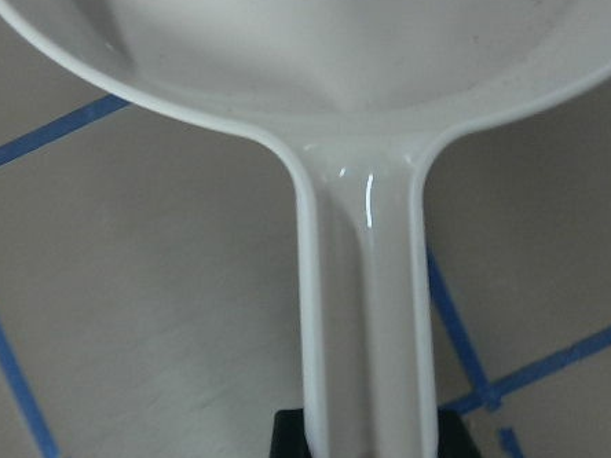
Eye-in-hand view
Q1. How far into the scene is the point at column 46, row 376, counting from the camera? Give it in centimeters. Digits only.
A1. 36.8

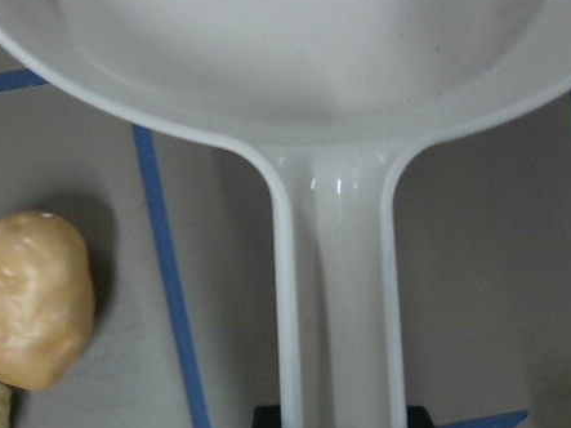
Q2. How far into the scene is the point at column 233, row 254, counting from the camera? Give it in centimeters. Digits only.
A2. 33.8

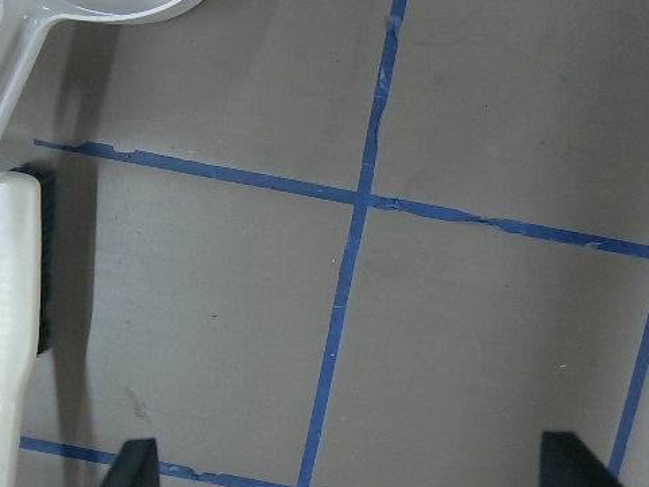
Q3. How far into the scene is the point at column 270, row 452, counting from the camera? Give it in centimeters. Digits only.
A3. 50.5

